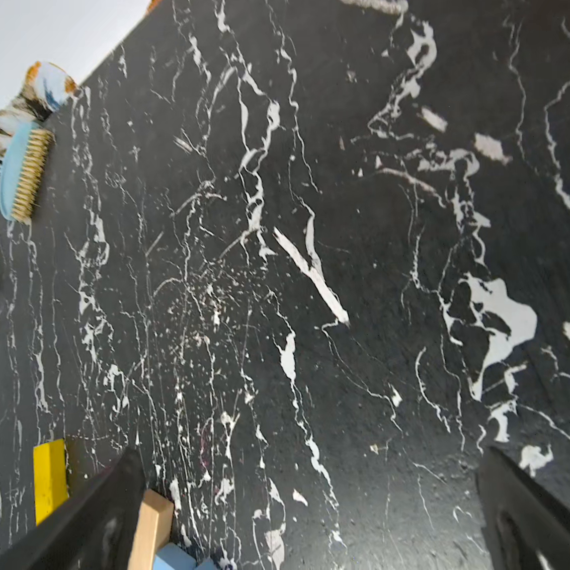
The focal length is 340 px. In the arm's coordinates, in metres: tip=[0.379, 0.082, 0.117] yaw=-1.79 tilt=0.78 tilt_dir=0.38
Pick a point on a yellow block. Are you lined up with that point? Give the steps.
Yellow block: pixel (50, 453)
Spot straight below the gripper: (407, 399)
Error right in the picture ≈ -0.339 m
Error up in the picture ≈ -0.075 m
Picture right, in the arm's axes = (cos(yaw), sin(yaw)) = (cos(-1.79), sin(-1.79)) = (-0.217, -0.976)
Picture up, in the arm's axes = (-sin(yaw), cos(yaw)) = (0.976, -0.217)
Move = error right · picture right + error up · picture up = -0.339 · (-0.217, -0.976) + (-0.075) · (0.976, -0.217) = (0.000, 0.347) m
Target = tip + move = (0.379, 0.082) + (0.000, 0.347) = (0.379, 0.429) m
Length of the move = √(0.000² + 0.347²) = 0.347 m
Lined up (within 0.02 m)? 0.347 ≥ 0.02, so no
